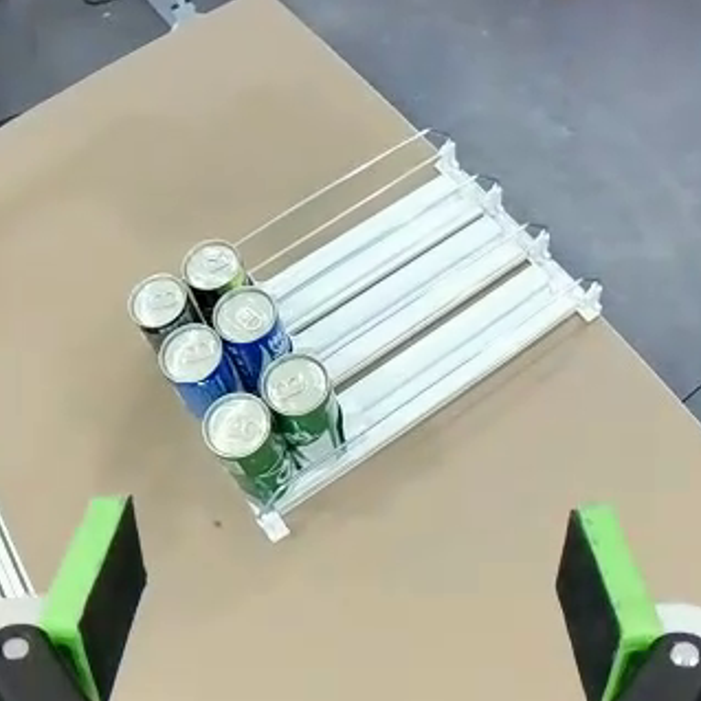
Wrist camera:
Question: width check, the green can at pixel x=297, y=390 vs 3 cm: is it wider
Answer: yes

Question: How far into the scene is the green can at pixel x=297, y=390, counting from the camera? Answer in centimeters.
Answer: 59.0 cm

